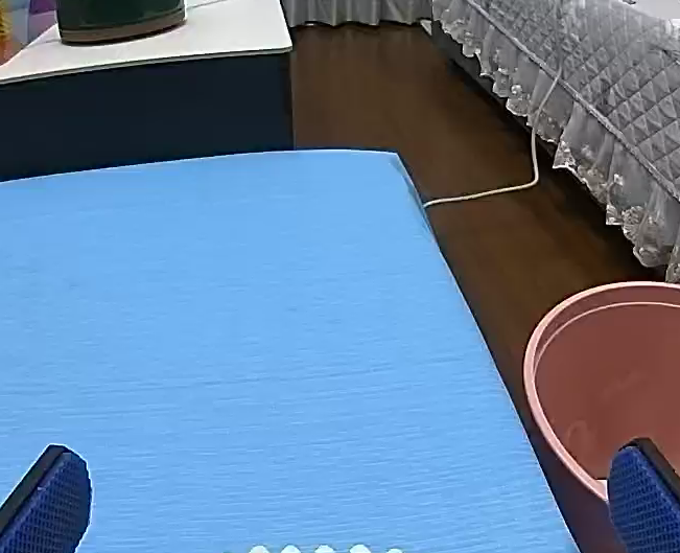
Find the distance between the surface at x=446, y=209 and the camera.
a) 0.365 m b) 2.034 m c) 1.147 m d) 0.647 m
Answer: c) 1.147 m
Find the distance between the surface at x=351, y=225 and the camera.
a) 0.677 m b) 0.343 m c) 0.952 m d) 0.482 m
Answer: d) 0.482 m
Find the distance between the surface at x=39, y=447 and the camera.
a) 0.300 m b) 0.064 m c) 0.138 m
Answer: a) 0.300 m
